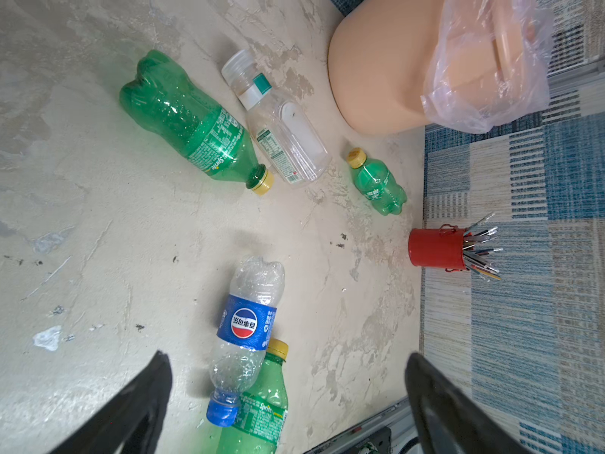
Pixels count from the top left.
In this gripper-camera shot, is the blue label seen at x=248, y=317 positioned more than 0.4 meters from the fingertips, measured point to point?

no

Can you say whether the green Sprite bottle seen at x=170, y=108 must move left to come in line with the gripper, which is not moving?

no

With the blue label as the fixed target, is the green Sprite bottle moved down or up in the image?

down

